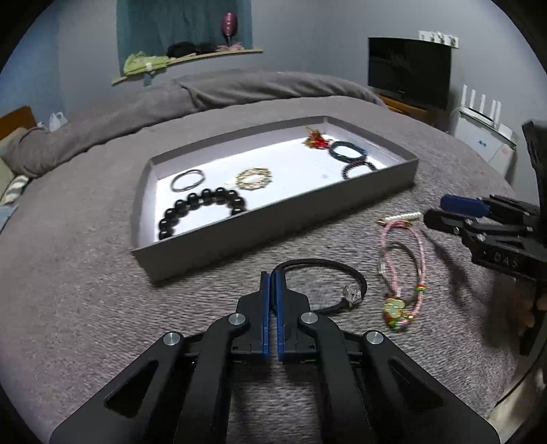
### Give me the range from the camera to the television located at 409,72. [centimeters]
About 88.6 cm.

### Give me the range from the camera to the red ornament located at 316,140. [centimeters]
About 29.2 cm.

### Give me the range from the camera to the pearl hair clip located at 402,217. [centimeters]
About 17.1 cm.

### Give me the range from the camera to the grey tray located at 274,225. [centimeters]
About 14.9 cm.

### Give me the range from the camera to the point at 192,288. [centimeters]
About 13.1 cm.

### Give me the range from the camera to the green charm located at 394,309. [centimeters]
About 10.9 cm.

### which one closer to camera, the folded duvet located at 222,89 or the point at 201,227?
The point at 201,227.

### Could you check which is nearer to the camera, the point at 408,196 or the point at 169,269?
The point at 169,269.

